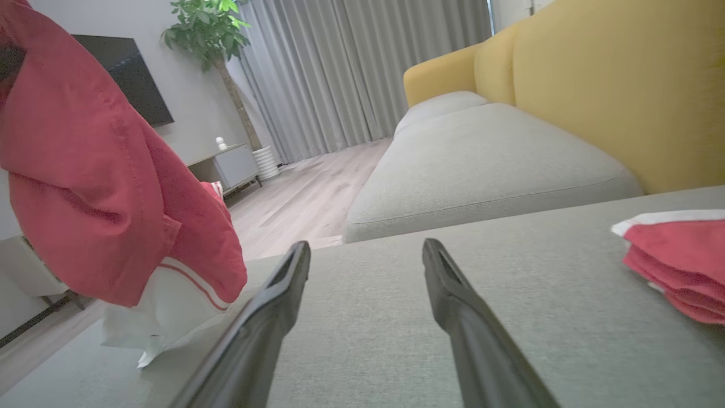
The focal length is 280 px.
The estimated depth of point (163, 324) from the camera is 25.8cm.
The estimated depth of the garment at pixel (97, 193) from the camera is 17.9cm.
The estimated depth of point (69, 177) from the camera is 17.4cm.
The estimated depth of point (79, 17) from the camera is 188.6cm.
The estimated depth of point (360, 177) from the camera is 218.3cm.
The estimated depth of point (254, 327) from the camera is 7.0cm.
